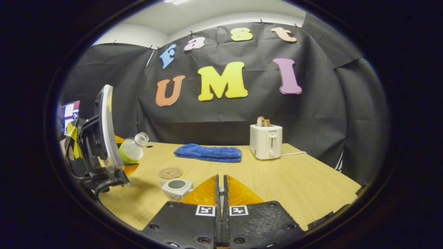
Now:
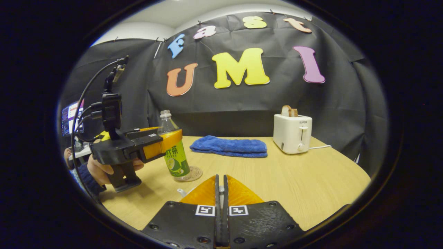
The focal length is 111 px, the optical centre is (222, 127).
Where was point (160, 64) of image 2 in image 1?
[151, 73]
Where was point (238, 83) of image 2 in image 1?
[219, 96]
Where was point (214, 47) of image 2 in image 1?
[201, 60]
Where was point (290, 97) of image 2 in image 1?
[267, 109]
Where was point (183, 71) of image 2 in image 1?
[171, 82]
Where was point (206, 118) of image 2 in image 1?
[190, 128]
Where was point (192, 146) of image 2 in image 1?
[176, 152]
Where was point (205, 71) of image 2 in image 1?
[191, 84]
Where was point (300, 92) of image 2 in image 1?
[276, 103]
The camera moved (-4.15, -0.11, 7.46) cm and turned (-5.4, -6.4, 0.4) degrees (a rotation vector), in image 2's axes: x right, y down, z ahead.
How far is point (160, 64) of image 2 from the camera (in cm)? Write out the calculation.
Match in image 1: (151, 73)
Lens distortion: too large to triangulate
Estimated depth ≈ 94.5 cm
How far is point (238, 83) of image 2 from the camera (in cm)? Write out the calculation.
Match in image 1: (219, 96)
Lens distortion: too large to triangulate
Estimated depth ≈ 66.6 cm
